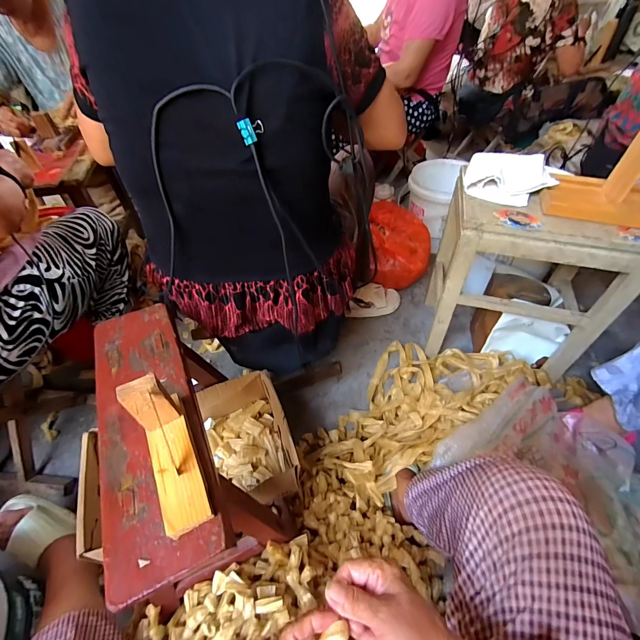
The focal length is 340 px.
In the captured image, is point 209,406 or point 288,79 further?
point 209,406

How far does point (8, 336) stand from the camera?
59.8 cm

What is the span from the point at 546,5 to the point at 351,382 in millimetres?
1536

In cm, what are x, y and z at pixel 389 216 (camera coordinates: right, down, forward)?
(23.2, -34.9, 112.4)

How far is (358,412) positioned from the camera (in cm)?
85.2

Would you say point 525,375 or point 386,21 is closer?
point 525,375

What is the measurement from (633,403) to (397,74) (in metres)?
1.105

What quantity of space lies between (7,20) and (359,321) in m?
1.472

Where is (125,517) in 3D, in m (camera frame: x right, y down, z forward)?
(-0.206, 0.208, 0.354)

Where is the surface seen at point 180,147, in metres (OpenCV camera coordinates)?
(-0.173, -0.214, 0.416)

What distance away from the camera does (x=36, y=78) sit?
115.4cm

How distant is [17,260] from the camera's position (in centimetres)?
63.2

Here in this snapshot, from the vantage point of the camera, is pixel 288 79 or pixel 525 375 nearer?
pixel 288 79

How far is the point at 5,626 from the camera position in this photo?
0.466 m

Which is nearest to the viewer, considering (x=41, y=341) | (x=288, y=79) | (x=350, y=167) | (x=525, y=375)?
(x=288, y=79)

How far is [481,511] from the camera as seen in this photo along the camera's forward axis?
361 mm

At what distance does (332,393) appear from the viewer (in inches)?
36.02

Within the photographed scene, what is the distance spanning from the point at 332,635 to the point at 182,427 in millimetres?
253

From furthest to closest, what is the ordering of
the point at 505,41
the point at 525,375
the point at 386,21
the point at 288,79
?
1. the point at 505,41
2. the point at 386,21
3. the point at 525,375
4. the point at 288,79

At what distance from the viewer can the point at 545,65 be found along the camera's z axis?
1420 millimetres

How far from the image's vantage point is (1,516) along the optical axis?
612 millimetres

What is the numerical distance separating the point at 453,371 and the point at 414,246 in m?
0.417

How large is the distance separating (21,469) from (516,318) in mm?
1189
